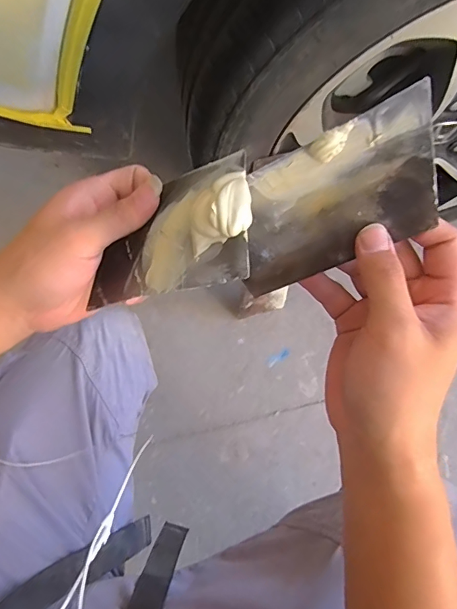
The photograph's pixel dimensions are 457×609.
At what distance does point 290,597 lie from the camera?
1.319 feet

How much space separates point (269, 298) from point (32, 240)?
0.574 m

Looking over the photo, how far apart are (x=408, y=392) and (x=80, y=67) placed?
34.4 cm

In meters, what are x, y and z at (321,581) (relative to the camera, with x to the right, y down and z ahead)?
(0.079, 0.237, 0.396)

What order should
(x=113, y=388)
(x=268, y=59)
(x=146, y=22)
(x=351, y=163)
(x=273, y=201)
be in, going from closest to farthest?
(x=351, y=163), (x=273, y=201), (x=146, y=22), (x=268, y=59), (x=113, y=388)

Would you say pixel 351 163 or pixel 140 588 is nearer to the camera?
pixel 351 163

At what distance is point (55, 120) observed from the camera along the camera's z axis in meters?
0.447

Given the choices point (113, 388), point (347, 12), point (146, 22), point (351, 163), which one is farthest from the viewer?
point (113, 388)

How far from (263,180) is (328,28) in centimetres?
21.9

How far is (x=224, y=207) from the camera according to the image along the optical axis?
245mm

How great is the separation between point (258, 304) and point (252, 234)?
1.794 ft

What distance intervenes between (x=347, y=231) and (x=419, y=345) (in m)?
0.075

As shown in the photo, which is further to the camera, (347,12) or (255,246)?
(347,12)

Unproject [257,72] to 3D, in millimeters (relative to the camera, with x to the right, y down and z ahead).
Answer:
(27, -215, 429)

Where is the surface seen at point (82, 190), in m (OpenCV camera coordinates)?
(-0.094, -0.073, 0.298)

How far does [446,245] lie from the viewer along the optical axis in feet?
0.840

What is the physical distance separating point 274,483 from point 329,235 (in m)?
0.621

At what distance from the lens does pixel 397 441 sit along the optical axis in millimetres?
240

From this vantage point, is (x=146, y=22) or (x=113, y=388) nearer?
(x=146, y=22)

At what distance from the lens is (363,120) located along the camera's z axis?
224 mm

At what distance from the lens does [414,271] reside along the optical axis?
0.270 metres

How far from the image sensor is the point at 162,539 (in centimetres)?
54.5

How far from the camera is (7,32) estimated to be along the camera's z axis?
34.1cm
